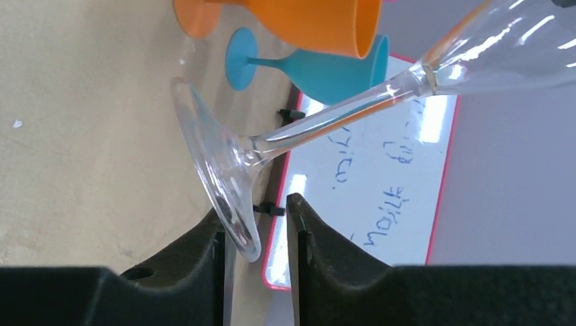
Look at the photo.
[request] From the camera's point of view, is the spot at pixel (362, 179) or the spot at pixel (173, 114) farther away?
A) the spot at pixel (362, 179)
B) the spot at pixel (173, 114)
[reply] A) the spot at pixel (362, 179)
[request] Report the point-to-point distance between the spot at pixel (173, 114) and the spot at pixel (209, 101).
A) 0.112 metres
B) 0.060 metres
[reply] B) 0.060 metres
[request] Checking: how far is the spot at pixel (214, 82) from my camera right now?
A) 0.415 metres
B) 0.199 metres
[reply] A) 0.415 metres
